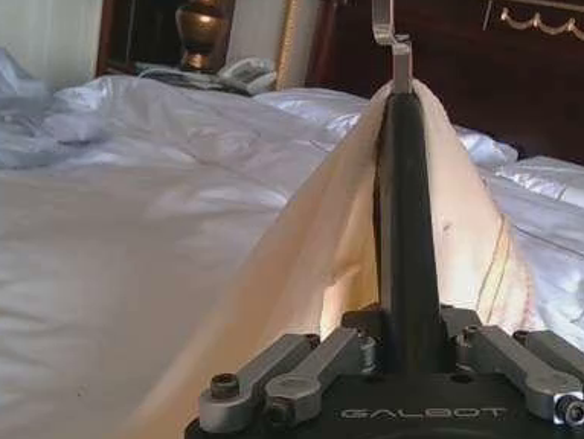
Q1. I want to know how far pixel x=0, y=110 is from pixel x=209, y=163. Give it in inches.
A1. 14 inches

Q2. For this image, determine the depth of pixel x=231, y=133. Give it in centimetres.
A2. 127 centimetres

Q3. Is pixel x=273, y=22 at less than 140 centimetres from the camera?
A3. no

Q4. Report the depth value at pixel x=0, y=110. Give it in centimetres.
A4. 112 centimetres

